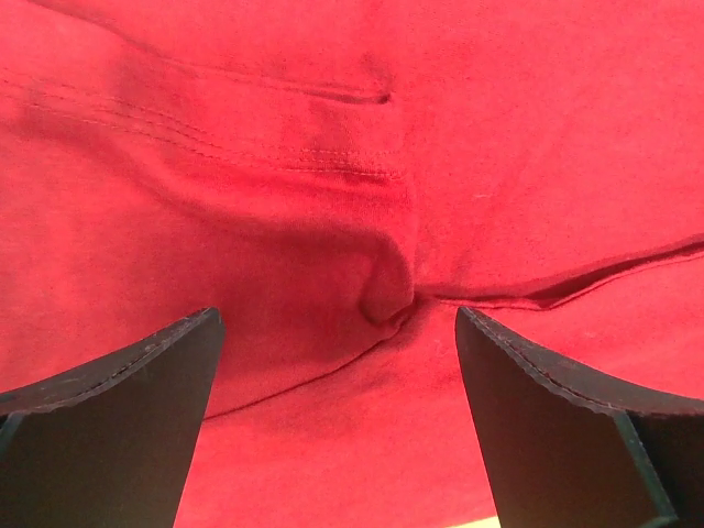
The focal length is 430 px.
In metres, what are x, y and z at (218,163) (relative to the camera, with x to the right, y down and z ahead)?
(-0.045, -0.035, 0.140)

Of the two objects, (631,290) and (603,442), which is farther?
(631,290)

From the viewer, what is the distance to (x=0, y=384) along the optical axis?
14.5cm

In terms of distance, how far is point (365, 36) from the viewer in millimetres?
141

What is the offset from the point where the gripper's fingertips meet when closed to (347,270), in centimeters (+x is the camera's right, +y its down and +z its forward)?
(0.3, -1.6, 1.2)

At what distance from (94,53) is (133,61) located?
0.011 meters

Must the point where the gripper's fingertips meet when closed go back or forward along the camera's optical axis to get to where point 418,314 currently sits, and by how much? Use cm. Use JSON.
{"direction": "forward", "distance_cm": 2.6}

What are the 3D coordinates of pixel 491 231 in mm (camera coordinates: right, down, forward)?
(55, -16, 173)

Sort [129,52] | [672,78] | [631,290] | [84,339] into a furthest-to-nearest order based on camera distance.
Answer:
[631,290]
[672,78]
[84,339]
[129,52]

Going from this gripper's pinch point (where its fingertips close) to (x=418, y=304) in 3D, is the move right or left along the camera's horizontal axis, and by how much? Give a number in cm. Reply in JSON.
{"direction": "right", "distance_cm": 3.1}

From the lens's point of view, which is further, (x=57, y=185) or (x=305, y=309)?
(x=305, y=309)

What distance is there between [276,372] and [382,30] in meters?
0.128

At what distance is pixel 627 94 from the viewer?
172mm

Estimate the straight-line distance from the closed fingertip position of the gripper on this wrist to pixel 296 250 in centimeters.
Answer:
2.9

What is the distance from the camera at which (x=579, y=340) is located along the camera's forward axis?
0.204 meters

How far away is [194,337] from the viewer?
12.6 cm

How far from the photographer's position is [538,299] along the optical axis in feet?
0.623

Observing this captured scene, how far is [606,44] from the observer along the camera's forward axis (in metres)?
0.163

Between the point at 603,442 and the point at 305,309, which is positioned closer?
the point at 603,442

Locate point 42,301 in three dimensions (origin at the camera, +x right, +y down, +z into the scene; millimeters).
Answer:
(-104, 11, 141)

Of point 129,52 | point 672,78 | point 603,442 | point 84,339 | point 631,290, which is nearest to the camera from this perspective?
point 603,442

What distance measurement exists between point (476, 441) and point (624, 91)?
0.546 feet

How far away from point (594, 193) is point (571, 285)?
0.041 metres

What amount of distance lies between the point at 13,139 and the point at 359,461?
6.84 inches

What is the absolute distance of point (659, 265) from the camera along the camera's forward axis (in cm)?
20.3

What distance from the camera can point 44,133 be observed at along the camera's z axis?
127 millimetres

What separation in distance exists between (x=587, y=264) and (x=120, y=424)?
7.40 inches
